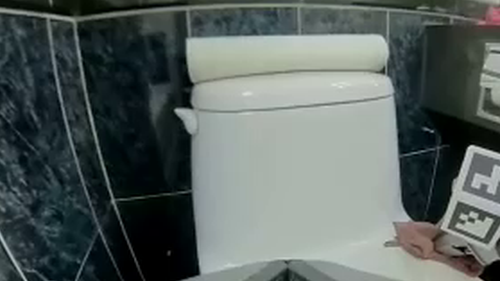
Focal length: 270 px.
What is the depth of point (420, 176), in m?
0.804
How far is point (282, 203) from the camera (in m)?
0.431
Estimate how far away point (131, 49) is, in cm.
48.1
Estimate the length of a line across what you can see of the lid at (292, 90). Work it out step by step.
Physical size ≈ 34.0 cm
Edge pixels: (192, 97), (390, 84)
Size in pixels = √((390 - 192)² + (97 - 84)²) = 198 px
